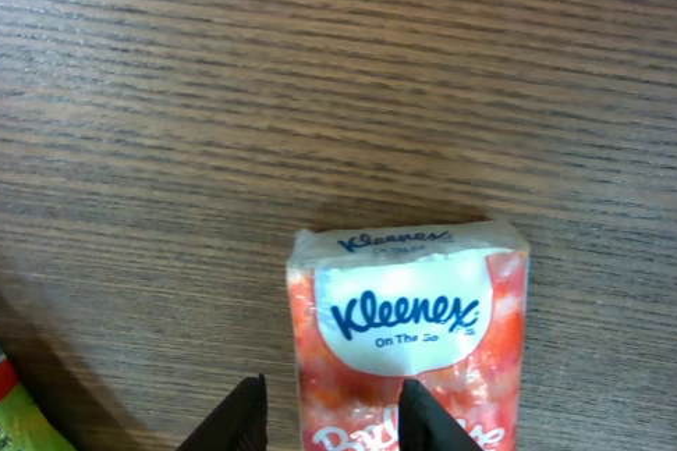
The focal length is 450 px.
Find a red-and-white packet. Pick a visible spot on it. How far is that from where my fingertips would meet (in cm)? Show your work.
Where the fingertips would meet: at (331, 400), depth ≈ 9.5 cm
Red-and-white packet: at (407, 293), depth ≈ 9.1 cm
Ahead = object depth − fingertip depth = 9.1 − 9.5 = -0.4 cm
Right of the fingertips ≈ 1.5 cm
Down from the fingertips ≈ -2.3 cm
Distance = √(ahead² + right² + down²) = √((-0.4)² + 1.5² + (-2.3)²) = 2.8 cm
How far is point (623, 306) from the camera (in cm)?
12.4
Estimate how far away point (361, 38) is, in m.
0.10
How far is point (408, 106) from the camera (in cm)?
10.9
